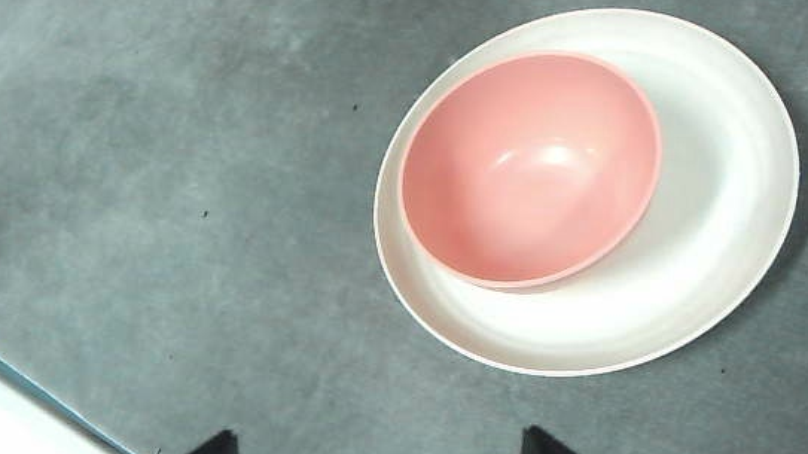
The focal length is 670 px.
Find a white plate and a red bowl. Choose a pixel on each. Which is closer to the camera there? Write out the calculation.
White plate: pixel (722, 219), depth ≈ 32.2 cm
Red bowl: pixel (531, 171), depth ≈ 37.4 cm
Compare the depths: 32.2 < 37.4
Closer to the camera: white plate
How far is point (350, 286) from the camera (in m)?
0.390
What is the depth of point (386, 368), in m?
0.363
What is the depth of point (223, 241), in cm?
43.7
